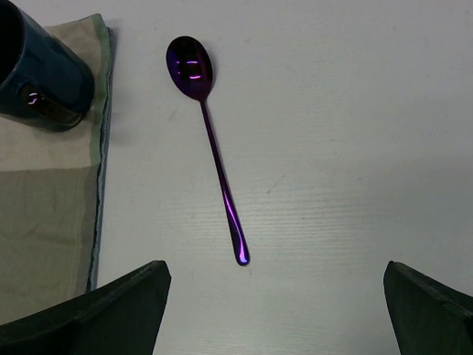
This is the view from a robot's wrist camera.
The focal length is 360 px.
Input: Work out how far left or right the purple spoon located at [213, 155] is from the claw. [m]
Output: 0.054 m to the left
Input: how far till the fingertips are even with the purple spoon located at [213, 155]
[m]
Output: 0.164 m
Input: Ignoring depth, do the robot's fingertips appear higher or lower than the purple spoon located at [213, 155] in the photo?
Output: lower
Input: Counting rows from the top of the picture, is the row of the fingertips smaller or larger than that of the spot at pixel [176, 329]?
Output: smaller
